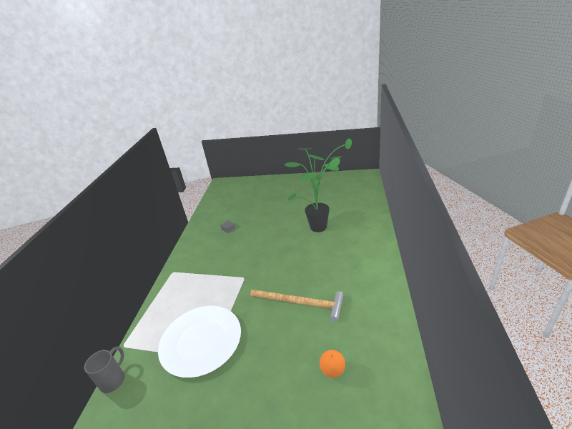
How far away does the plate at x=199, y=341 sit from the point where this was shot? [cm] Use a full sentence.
The distance from the camera to the plate at x=199, y=341 comes out to 113.4 cm.
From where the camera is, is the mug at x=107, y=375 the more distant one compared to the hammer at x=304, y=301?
No.
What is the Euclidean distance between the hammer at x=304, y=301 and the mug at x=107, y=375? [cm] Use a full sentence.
A straight line from the hammer at x=304, y=301 to the mug at x=107, y=375 would be 63.0 cm long.
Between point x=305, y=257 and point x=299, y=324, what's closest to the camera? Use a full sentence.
The nearer to the camera, of point x=305, y=257 and point x=299, y=324, is point x=299, y=324.
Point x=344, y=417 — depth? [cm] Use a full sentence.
As far as I can tell, point x=344, y=417 is 89.6 cm from the camera.
